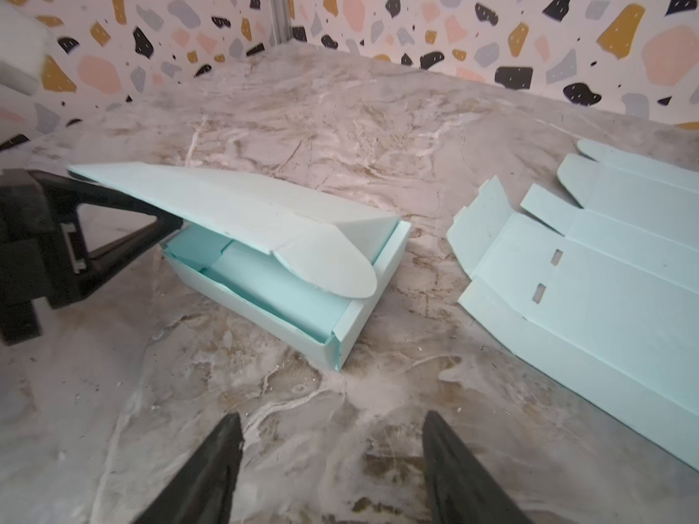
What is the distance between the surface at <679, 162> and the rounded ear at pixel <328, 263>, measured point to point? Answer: Straight line: 45 cm.
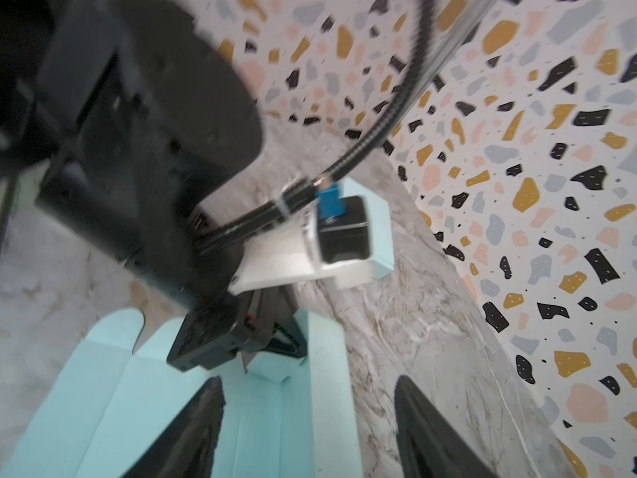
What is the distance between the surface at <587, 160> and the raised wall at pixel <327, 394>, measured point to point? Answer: Straight line: 60 cm.
